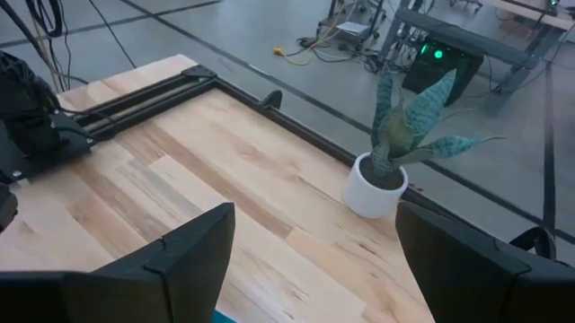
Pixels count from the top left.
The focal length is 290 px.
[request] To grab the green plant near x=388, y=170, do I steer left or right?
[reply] Right.
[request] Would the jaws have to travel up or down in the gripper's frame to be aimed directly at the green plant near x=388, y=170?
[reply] Down.
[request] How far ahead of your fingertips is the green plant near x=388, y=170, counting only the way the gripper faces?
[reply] 33.8 centimeters.
